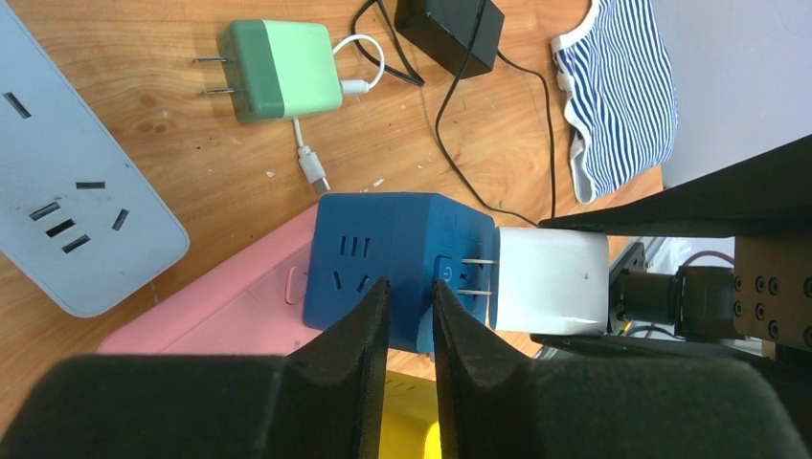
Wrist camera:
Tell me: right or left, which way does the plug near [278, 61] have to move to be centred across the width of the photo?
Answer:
right
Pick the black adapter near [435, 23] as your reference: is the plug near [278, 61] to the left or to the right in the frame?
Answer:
left
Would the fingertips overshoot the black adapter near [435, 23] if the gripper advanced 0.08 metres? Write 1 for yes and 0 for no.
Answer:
0
